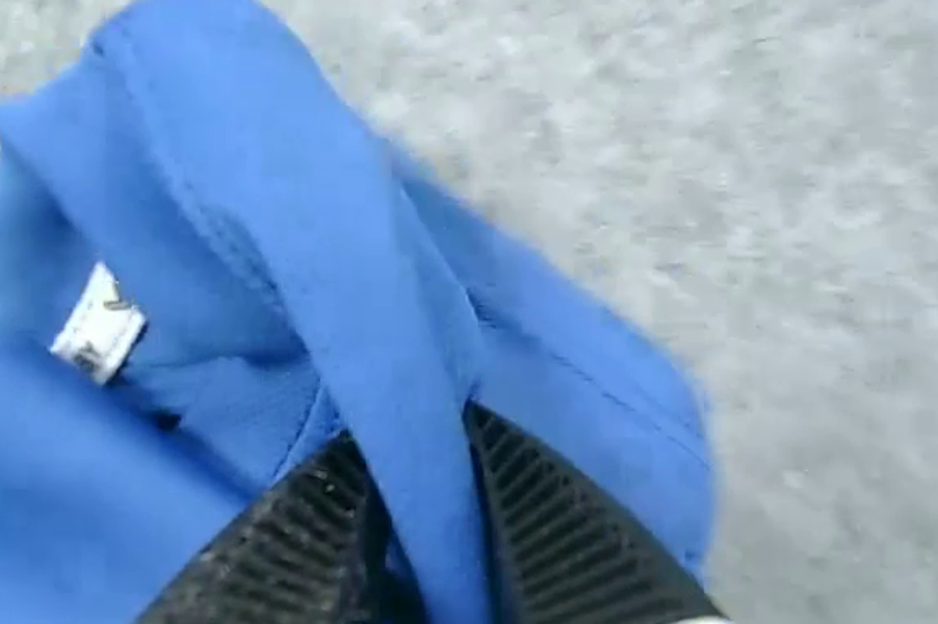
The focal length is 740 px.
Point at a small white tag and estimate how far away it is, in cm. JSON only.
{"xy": [96, 340], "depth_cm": 13.4}
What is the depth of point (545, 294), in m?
0.149
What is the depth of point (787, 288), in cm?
16.7
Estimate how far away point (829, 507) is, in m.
0.161
